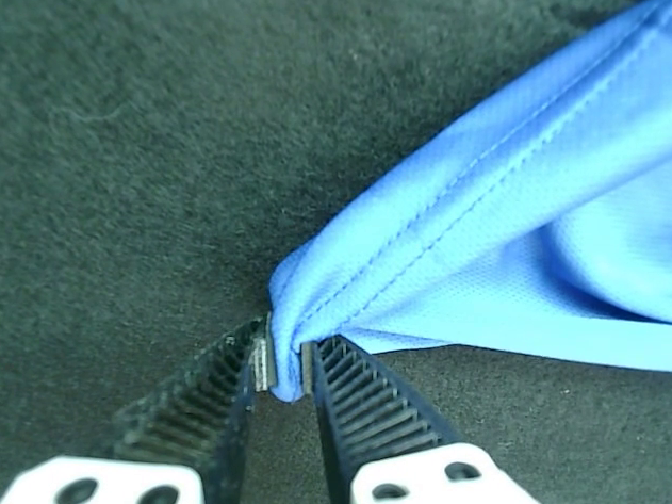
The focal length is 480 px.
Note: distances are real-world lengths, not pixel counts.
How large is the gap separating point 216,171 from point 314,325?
0.178 ft

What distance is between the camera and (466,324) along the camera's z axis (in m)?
0.146

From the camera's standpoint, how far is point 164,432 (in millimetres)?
83

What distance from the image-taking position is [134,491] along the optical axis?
68mm

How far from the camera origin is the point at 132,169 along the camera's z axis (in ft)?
0.457

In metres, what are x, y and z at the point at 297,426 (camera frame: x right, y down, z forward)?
(-0.014, 0.062, 0.174)

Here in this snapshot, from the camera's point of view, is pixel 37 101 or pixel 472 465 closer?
pixel 472 465

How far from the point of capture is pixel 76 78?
13.0 centimetres

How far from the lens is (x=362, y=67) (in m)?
0.133

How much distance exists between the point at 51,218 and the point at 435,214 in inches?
4.41

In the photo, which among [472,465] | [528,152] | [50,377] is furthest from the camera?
[50,377]

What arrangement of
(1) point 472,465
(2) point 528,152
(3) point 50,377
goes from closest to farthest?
(1) point 472,465 → (2) point 528,152 → (3) point 50,377

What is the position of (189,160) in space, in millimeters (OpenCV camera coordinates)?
(-43, -26, 139)

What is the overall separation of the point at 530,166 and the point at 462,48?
0.039 m

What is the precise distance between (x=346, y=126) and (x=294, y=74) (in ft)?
0.067

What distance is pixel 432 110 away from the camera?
13.8 centimetres

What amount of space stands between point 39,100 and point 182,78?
1.58 inches

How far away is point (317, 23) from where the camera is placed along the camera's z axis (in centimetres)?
12.7

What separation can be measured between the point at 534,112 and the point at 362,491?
9.7 centimetres

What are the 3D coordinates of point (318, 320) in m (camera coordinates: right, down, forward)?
(-0.004, 0.018, 0.125)

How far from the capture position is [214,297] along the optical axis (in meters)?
0.155

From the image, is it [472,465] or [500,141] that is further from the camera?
[500,141]

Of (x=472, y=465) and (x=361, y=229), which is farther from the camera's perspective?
(x=361, y=229)
